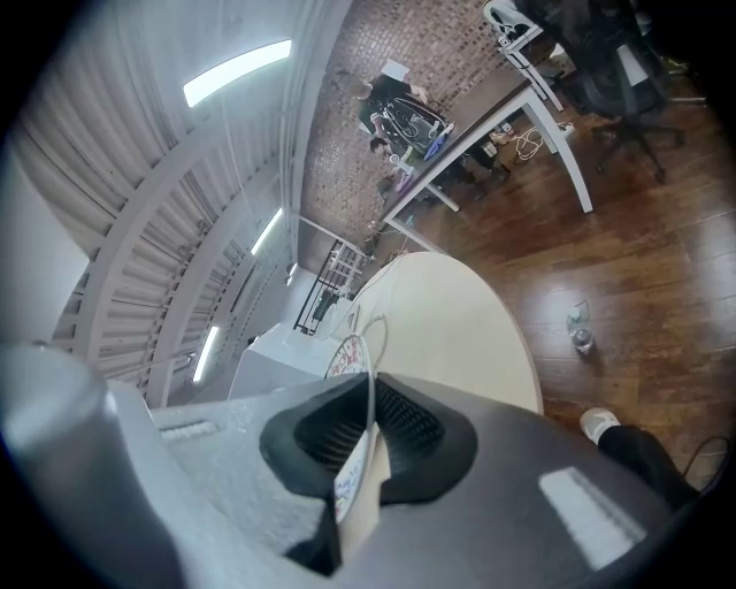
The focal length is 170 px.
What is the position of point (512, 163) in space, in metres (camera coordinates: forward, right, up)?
(1.082, 1.238, 1.118)

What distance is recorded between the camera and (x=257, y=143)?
1.929 m

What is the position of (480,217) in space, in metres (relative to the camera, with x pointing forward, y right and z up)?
(1.272, 0.909, 0.610)

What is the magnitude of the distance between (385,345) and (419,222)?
2.348 metres

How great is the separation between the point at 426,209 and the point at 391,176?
98.3cm

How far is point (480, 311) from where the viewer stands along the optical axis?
212mm

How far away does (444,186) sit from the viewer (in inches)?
80.62

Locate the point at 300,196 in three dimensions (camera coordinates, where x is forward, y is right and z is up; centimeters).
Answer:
(379.6, -175.7, 231.1)

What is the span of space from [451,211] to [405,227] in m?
0.889

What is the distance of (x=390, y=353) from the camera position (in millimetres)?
346

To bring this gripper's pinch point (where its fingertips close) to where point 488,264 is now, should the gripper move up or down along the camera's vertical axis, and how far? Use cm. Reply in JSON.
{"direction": "up", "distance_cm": 22.9}

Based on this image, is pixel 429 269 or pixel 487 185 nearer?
pixel 429 269

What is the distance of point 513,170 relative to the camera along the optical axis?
105.4 centimetres

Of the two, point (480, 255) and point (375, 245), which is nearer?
point (480, 255)

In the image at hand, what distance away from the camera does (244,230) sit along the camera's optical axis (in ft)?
10.097

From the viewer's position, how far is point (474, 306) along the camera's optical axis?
8.78 inches

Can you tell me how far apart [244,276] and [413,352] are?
15.408 ft

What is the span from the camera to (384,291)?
0.523m

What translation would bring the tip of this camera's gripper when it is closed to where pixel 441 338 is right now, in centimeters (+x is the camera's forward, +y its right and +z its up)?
(14.6, 11.3, -2.2)

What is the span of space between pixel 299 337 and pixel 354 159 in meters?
3.195

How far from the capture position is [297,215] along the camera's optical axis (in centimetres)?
445.6

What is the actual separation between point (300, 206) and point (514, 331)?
5070mm

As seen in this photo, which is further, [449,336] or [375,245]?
[375,245]

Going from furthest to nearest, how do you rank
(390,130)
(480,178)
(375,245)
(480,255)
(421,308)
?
(375,245) → (480,178) → (480,255) → (390,130) → (421,308)

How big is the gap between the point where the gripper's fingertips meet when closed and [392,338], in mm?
269

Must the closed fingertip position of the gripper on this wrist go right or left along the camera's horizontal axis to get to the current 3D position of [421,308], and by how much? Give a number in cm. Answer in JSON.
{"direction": "right", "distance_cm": 10.2}

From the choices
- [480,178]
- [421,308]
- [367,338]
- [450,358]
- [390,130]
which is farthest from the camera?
[480,178]
